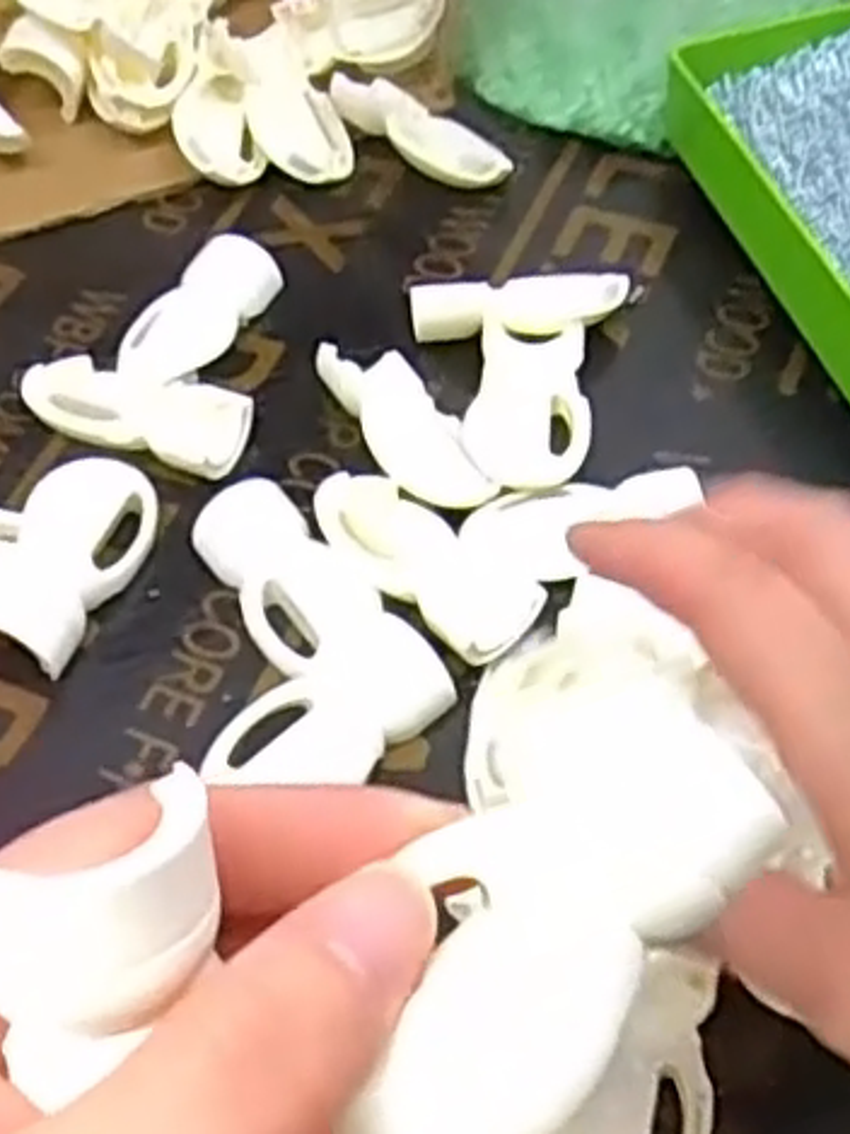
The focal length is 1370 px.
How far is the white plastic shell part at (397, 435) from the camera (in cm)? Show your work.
Edge pixels: (332, 344), (442, 509)
True size ~ 5.7 cm
Size in the image = sqrt((442 - 332)**2 + (509 - 344)**2) = 198 px
Depth = focal length * true size / size in the image = 1370 * 5.7 / 198 = 39.4 cm
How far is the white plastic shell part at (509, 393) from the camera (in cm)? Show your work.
Edge pixels: (409, 294), (630, 294)
True size ~ 6.7 cm
Size in the image = 630 - 409 = 221 px
Depth = focal length * true size / size in the image = 1370 * 6.7 / 221 = 41.5 cm
